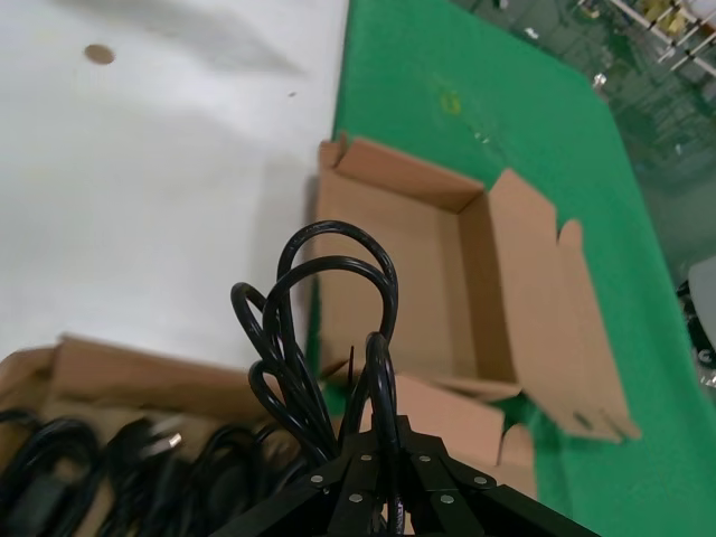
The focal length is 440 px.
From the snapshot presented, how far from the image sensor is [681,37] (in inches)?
145.66

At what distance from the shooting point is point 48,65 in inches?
16.11

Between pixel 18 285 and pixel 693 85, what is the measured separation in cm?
528.3

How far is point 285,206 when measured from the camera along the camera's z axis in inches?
17.86

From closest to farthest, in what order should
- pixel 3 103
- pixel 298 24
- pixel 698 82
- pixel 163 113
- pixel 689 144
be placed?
pixel 3 103 < pixel 163 113 < pixel 298 24 < pixel 689 144 < pixel 698 82

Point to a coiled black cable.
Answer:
(326, 324)

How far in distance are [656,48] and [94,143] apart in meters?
4.896

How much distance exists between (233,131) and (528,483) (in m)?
0.467

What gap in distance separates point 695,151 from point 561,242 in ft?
12.100

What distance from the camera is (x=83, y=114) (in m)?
0.402

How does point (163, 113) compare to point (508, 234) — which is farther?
point (508, 234)

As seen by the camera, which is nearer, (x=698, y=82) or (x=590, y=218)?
(x=590, y=218)

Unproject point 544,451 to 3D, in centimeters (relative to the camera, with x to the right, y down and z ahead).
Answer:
(19.0, 18.7, 45.0)

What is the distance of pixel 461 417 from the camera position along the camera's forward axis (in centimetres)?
38.2

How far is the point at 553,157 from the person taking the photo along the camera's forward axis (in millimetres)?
732

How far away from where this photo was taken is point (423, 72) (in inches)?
26.28

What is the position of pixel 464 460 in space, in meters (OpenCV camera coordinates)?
(0.095, 0.172, 0.396)

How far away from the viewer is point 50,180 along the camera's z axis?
0.363 meters
